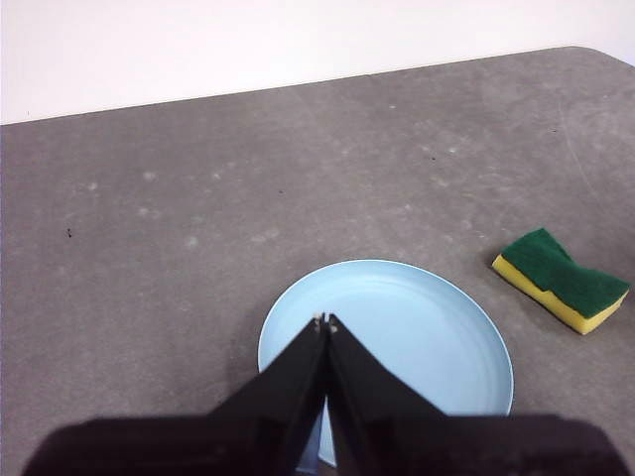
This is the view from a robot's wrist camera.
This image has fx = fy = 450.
Operator: Which one's nearer, the spot at pixel (443, 361) or the spot at pixel (370, 406)? Reply in plain English.
Robot: The spot at pixel (370, 406).
Operator: From where the camera sits, does the spot at pixel (435, 341) lie nearer than the spot at pixel (318, 76)?
Robot: Yes.
Operator: Not the pixel distance, the real one: how far is the spot at pixel (318, 76) from the spot at pixel (370, 406), in cm? Reply in plain English.
Robot: roughly 79.1 cm
Operator: Figure out whether the spot at pixel (234, 239) or the spot at pixel (296, 41) is nearer the camera. Reply in plain English.
Robot: Going with the spot at pixel (234, 239).
Operator: From where this photo was taken, how far away is the spot at pixel (427, 23), in cm? Reply in plain English.
Robot: Its depth is about 83.4 cm.
